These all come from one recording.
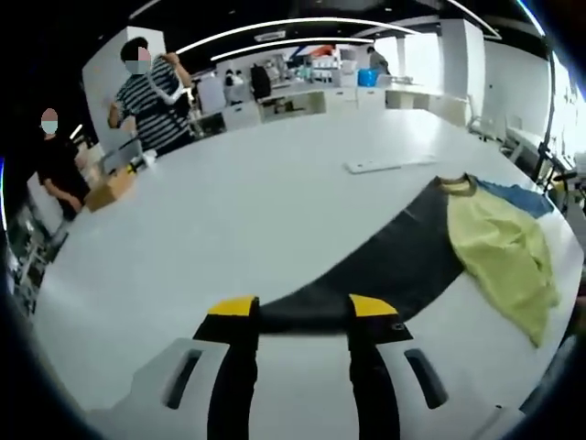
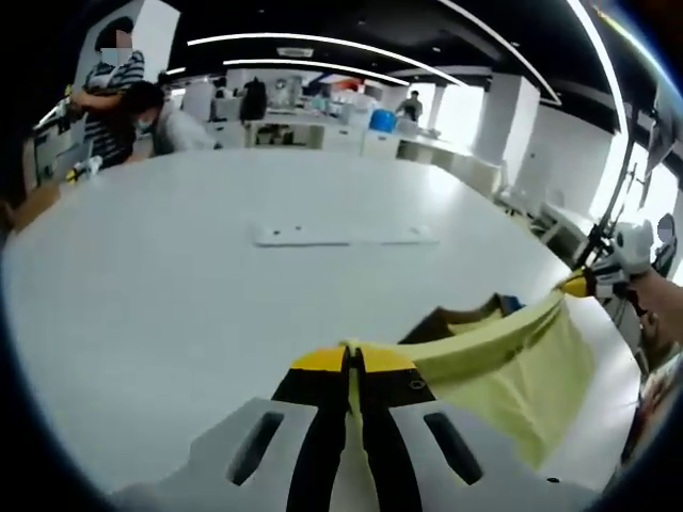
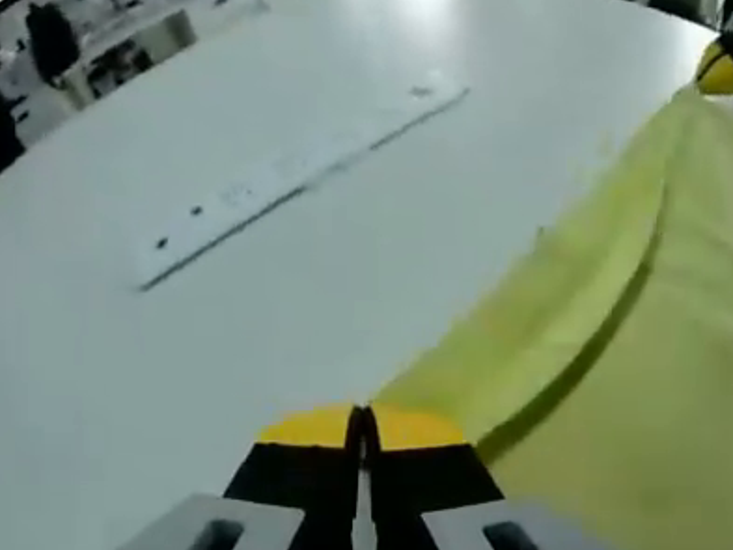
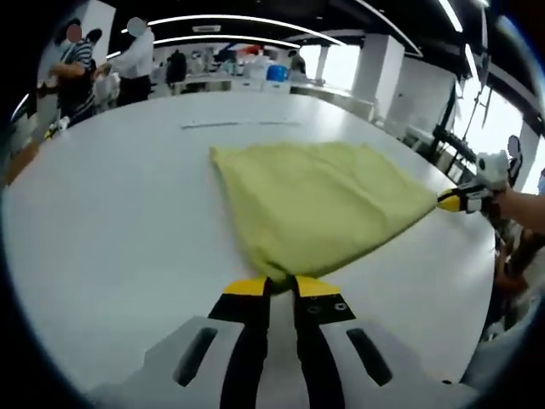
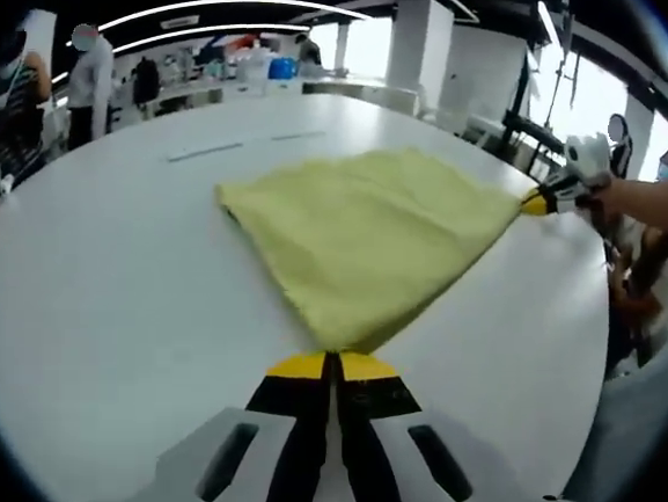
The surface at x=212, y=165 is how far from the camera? Close to 29.9 centimetres.
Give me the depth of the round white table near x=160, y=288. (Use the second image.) It's about 18.4 centimetres away.
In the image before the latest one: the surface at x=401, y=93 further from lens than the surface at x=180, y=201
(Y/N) Y
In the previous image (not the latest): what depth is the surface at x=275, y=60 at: About 406.1 centimetres from the camera.
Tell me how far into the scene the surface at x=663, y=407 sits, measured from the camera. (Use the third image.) It's 11.3 centimetres away.
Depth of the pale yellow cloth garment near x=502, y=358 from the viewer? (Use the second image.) Approximately 17.6 centimetres.
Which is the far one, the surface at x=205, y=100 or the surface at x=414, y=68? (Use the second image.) The more distant is the surface at x=414, y=68.
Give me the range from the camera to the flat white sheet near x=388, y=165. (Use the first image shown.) Close to 41.6 centimetres.
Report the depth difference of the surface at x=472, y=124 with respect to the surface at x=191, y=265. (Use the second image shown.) About 353.5 centimetres further away.
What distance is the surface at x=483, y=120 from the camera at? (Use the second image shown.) It's about 305.0 centimetres away.
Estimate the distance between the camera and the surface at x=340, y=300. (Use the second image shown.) It's about 23.1 centimetres away.
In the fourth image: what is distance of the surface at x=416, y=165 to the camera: About 39.4 centimetres.
